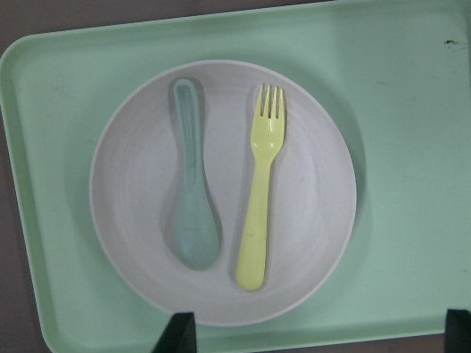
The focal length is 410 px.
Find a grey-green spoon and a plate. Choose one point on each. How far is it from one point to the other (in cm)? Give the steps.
Grey-green spoon: pixel (194, 232), depth ~ 33.1 cm
Plate: pixel (134, 180), depth ~ 32.5 cm
Offset across the image ~ 6.2 cm
Depth offset = 33.1 - 32.5 = 0.6 cm
Total distance = sqrt(offset across the image**2 + depth offset**2) = sqrt(6.2**2 + 0.6**2) = 6.2 cm
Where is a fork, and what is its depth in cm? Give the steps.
Location: (268, 123)
Edges: (246, 289), (273, 86)
Apparent size = sqrt((273 - 246)**2 + (289 - 86)**2) = 205 px
Physical size ~ 16.3 cm
Depth = focal length * physical size / apparent size = 410 * 16.3 / 205 = 32.6 cm
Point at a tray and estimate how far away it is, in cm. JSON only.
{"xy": [399, 67], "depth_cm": 32.3}
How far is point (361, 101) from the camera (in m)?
0.326
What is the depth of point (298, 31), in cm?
31.9
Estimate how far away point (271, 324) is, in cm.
34.5
